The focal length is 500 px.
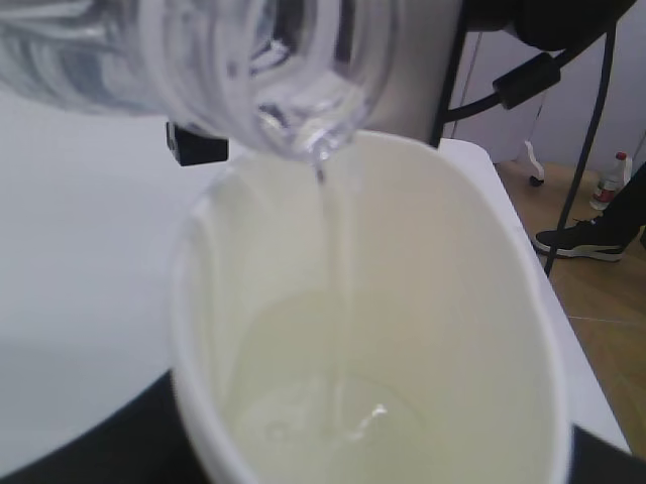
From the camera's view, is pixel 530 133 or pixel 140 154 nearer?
pixel 140 154

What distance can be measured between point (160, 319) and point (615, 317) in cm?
164.4

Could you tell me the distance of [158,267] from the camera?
0.332 m

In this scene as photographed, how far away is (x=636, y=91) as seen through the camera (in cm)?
211.9

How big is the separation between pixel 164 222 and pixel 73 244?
6.2cm

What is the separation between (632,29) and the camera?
197.7 cm

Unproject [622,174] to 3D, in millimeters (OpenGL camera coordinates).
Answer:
(1303, 221, -2183)

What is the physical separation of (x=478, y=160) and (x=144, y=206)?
1.081 ft

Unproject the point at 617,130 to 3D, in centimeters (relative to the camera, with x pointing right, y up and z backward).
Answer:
(130.7, 42.3, -222.8)

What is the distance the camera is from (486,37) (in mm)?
1808

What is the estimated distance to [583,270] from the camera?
5.783 ft

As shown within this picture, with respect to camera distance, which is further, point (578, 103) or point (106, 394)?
point (578, 103)

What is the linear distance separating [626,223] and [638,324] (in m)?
0.411

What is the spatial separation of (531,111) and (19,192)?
216.4 cm

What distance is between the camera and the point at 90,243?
346mm

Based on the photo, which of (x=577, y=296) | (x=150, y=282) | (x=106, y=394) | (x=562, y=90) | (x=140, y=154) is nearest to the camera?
(x=106, y=394)

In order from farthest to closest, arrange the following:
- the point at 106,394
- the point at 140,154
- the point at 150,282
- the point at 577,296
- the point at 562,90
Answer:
1. the point at 562,90
2. the point at 577,296
3. the point at 140,154
4. the point at 150,282
5. the point at 106,394

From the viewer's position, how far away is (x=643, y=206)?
1.744 meters

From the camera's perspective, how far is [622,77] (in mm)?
2087

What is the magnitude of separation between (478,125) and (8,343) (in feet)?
7.166

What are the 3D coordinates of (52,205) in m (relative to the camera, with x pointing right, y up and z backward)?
(-0.204, 0.015, -0.379)

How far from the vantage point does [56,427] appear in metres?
0.233

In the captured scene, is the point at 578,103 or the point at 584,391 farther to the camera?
the point at 578,103
